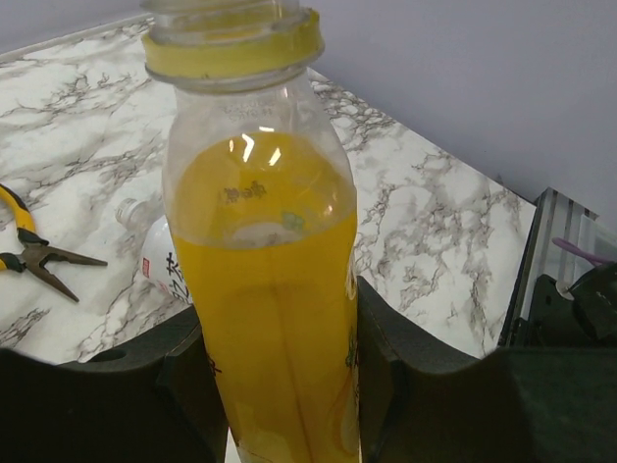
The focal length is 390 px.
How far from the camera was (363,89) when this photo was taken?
709 mm

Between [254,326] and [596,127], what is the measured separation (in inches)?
26.42

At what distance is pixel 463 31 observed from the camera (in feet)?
1.882

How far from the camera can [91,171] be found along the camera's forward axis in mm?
432

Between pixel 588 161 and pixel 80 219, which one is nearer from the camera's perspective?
pixel 80 219

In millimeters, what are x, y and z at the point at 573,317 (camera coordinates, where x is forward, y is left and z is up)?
(405, -285, -92)

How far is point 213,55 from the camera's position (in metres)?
0.063

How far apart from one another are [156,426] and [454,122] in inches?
27.36

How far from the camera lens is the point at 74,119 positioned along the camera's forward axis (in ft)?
1.550

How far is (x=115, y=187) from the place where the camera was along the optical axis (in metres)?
0.427

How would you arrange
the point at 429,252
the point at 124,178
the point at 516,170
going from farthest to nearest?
the point at 516,170 → the point at 429,252 → the point at 124,178

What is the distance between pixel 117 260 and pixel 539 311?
1.616 feet

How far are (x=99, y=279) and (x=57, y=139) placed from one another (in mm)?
199

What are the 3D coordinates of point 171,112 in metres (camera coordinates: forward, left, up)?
(0.526, 0.187, 0.162)

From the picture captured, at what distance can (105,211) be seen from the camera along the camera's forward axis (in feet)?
1.332

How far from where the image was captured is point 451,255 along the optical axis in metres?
0.503

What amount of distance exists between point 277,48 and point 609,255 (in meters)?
0.718

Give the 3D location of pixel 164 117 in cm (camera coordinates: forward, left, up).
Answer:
(51.6, 19.3, 15.3)

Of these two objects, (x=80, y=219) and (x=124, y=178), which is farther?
(x=124, y=178)

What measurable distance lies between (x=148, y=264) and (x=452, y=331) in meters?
0.328

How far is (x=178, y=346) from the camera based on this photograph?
0.078 metres

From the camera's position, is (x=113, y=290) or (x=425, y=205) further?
(x=425, y=205)

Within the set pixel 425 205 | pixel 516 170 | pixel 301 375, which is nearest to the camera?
pixel 301 375
